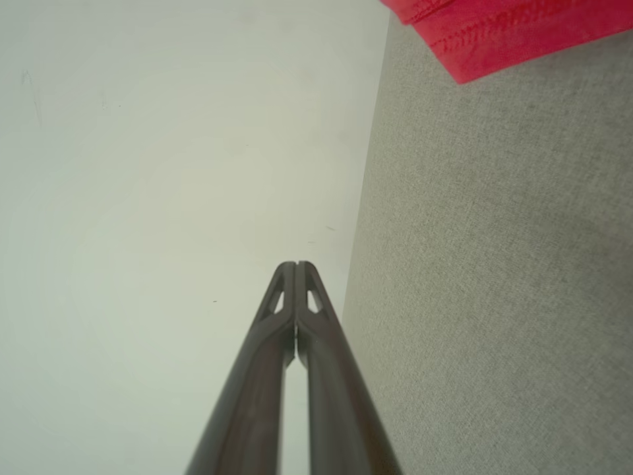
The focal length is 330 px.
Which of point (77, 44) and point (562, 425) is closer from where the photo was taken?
point (562, 425)

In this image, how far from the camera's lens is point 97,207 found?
486 millimetres

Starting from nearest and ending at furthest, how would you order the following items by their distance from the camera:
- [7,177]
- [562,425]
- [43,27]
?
[562,425] → [43,27] → [7,177]

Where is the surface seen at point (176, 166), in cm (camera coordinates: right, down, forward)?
(-21.1, -10.7, 48.2)

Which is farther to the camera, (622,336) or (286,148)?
(286,148)

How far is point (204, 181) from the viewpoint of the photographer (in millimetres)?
497

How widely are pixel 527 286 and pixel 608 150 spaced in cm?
6.9

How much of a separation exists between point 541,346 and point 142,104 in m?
0.516

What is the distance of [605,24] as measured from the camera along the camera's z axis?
89 millimetres

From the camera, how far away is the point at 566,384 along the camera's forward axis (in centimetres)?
13.9

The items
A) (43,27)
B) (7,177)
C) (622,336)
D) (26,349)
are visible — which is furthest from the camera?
(26,349)

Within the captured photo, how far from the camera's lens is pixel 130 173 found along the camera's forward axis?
0.476m

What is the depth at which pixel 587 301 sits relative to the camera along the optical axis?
130 millimetres

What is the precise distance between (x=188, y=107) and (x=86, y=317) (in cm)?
39.5

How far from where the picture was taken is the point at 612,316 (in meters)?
0.120

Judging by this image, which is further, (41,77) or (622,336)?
(41,77)

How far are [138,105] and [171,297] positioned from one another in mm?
310

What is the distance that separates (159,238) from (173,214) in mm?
48

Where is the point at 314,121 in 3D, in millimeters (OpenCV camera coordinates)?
(-2, -178, 497)

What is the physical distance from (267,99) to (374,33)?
0.594 feet

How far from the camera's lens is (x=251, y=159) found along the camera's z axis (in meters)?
0.497

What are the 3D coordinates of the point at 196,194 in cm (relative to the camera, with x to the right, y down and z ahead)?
(-18.7, -6.6, 50.1)

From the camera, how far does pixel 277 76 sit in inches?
18.69
